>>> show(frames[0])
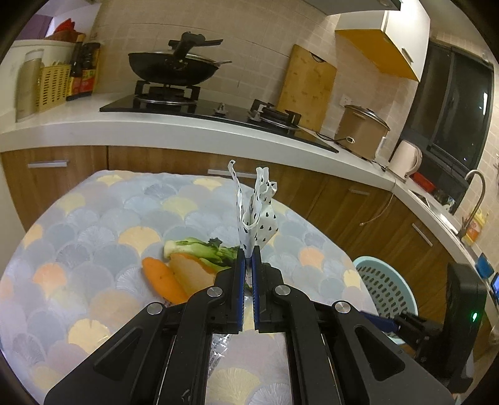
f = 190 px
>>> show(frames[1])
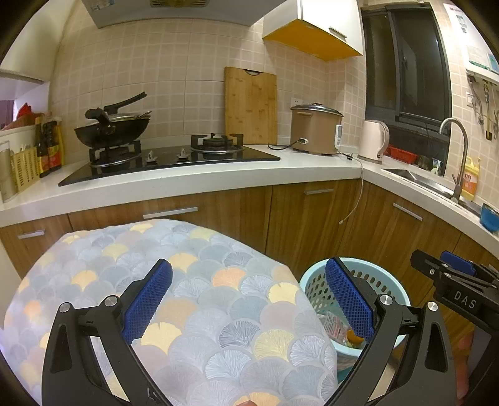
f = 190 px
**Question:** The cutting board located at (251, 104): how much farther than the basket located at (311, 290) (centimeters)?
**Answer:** Around 53.5 cm

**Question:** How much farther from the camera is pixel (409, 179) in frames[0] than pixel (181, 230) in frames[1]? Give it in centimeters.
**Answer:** 60.8 cm

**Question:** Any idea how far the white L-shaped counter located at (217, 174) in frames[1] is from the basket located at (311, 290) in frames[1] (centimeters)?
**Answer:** Around 36.9 cm

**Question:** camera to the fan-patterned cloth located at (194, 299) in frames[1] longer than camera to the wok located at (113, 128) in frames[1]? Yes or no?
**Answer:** No

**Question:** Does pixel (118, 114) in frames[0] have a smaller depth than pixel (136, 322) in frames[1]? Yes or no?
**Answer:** No

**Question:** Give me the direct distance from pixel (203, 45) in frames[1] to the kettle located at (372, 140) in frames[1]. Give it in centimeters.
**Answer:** Around 105.9 cm

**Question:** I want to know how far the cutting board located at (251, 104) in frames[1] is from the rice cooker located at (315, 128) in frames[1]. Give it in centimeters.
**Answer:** Around 38.7 cm

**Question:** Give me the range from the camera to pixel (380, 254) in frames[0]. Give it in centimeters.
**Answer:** Around 76.7 cm

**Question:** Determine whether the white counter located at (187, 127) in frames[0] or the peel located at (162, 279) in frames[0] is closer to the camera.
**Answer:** The peel

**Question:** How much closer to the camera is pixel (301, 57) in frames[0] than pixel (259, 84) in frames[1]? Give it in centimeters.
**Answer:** 17.4 cm

